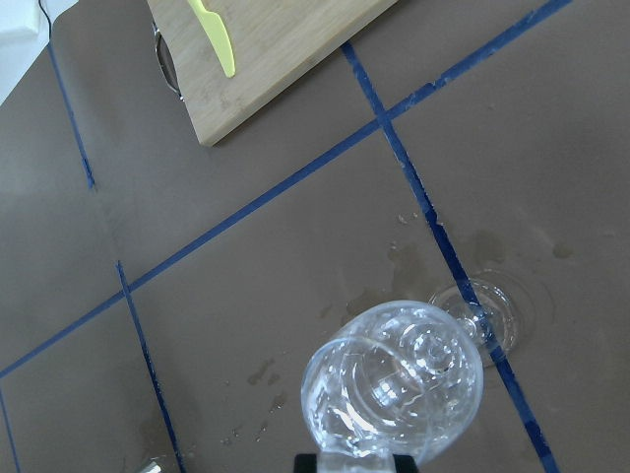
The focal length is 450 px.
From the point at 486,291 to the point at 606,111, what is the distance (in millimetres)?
152

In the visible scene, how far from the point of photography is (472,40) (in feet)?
1.181

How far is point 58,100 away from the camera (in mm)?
668

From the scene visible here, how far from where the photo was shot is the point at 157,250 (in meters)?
0.561

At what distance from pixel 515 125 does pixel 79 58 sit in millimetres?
588

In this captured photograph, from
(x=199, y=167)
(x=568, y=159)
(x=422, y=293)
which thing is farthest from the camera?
(x=199, y=167)

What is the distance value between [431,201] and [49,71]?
2.026 feet

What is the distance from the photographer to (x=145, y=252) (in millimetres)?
573

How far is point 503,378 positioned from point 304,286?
193mm

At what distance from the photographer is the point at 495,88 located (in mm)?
351

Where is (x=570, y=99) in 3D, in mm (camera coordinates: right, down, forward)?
(182, -97, 324)

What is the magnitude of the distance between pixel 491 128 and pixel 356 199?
0.419ft

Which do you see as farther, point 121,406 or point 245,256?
point 121,406

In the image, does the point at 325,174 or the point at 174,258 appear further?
the point at 174,258

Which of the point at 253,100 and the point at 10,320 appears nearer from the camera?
the point at 253,100

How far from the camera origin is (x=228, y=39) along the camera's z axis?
46.8 cm

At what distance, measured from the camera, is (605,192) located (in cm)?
31.5

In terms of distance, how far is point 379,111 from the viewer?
15.86 inches

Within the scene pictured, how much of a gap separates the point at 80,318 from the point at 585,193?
0.639 meters

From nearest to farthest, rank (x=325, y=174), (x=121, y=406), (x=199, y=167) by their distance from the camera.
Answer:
(x=325, y=174) → (x=199, y=167) → (x=121, y=406)

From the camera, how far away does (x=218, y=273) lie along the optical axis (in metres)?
0.508

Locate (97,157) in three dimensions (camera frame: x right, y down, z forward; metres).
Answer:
(-0.297, -0.106, 0.619)

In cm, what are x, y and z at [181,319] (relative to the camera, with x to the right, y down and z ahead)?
(-16.0, 10.0, 54.0)
